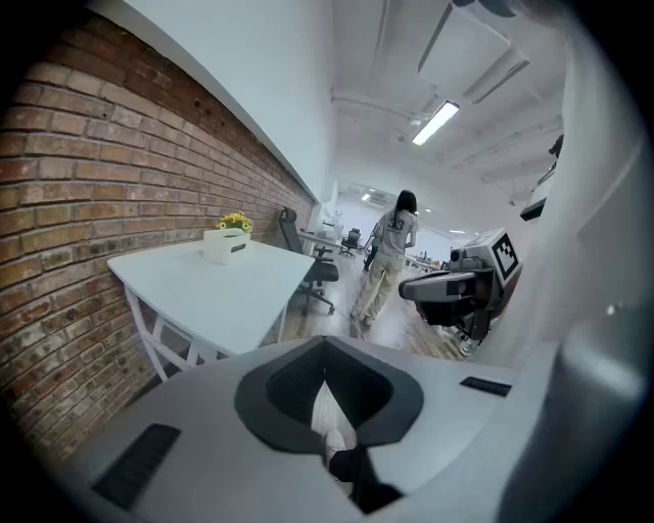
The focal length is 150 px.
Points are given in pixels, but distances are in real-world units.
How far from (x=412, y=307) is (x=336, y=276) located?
1.903 metres

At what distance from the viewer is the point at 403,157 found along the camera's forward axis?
9.891ft

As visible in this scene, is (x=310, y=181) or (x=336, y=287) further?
(x=336, y=287)

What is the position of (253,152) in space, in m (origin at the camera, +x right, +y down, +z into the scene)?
(-0.487, -0.765, 0.873)

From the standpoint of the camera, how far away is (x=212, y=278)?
1.313ft

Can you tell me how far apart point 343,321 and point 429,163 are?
406.9cm

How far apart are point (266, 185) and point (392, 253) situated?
55.89 inches

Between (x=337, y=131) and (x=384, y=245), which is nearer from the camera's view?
(x=384, y=245)

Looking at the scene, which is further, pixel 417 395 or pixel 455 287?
pixel 455 287

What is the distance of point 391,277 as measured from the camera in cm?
165.9

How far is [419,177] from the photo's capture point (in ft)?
10.429

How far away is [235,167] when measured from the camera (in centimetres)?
76.6

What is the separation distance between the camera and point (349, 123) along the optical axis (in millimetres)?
2398

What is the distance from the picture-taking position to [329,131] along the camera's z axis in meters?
2.074

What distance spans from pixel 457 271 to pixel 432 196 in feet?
14.746

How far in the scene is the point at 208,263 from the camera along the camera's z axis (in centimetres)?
48.4

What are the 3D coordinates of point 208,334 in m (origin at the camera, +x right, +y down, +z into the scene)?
(-0.209, 0.128, 0.225)
